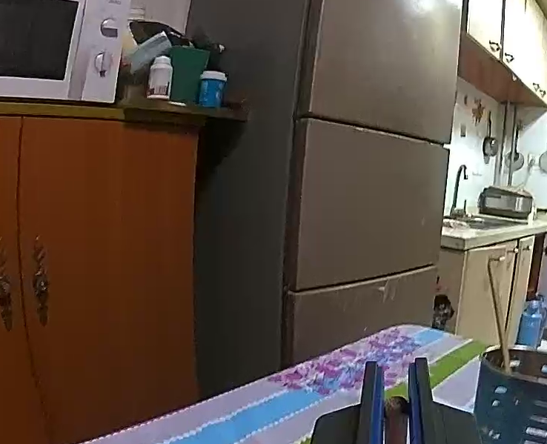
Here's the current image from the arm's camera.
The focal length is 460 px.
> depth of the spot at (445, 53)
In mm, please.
1130 millimetres
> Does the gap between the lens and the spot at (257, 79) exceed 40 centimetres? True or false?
True
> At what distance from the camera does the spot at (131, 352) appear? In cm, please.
94.5 centimetres
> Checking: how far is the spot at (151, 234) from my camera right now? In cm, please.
96.0 centimetres
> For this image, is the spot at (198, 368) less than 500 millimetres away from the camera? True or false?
False
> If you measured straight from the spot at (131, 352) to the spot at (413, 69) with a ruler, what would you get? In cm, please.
92.9 centimetres
